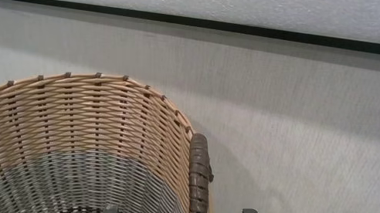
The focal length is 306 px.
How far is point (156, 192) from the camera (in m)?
0.46
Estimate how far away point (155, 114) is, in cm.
42.3
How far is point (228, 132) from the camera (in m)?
0.52
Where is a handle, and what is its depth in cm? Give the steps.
Pixel: (196, 195)
Edge pixels: (189, 202), (209, 204)
Span in pixels = √((209 − 189)² + (204 − 202)²) = 20 px
Actual span ≈ 1.2 cm
Depth = focal length × actual span ÷ span in pixels = 306 × 1.2 ÷ 20 = 18.4 cm
